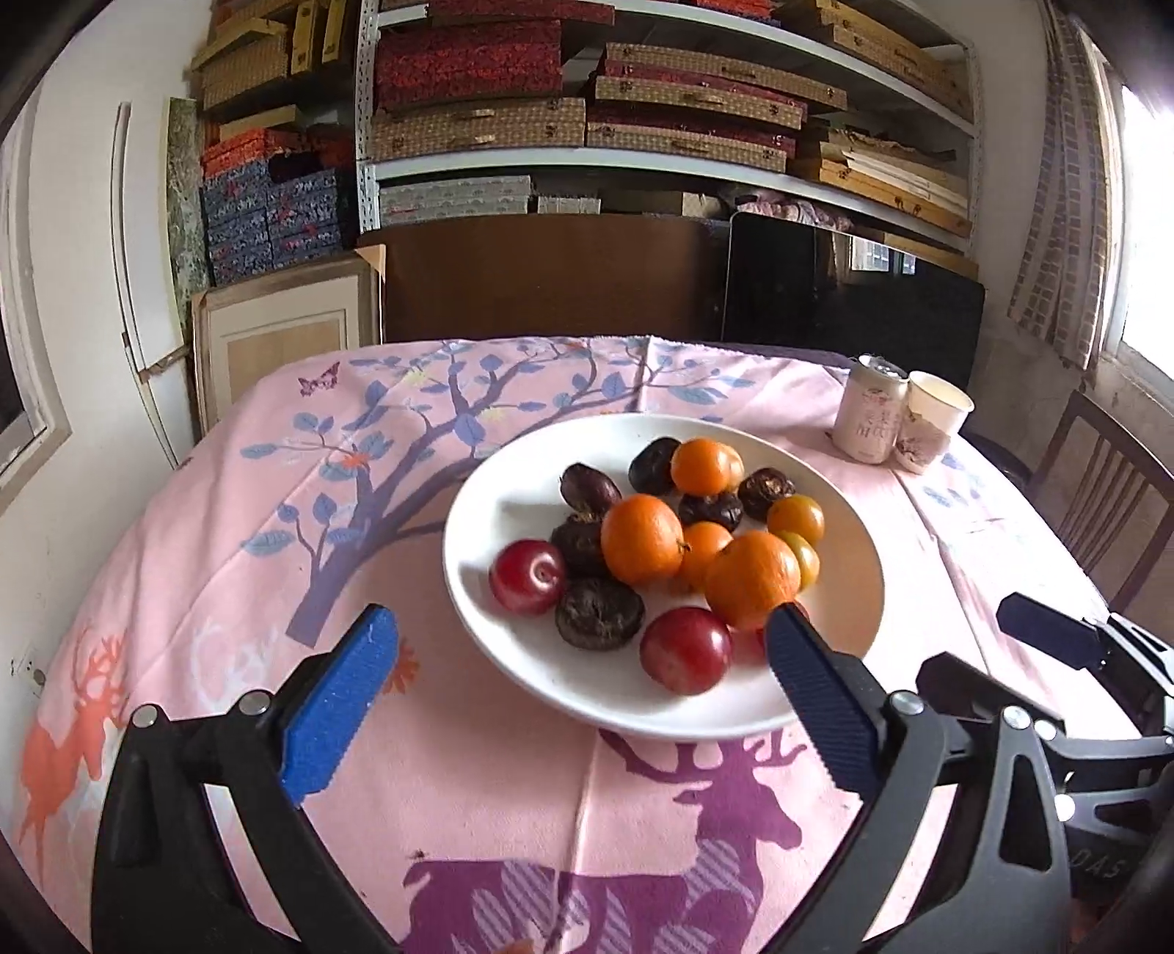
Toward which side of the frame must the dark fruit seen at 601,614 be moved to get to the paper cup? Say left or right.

right

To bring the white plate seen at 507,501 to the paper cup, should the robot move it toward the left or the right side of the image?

right

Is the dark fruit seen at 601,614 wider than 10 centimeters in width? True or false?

False.

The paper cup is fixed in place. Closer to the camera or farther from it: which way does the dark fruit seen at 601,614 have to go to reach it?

farther

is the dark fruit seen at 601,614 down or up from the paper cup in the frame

down

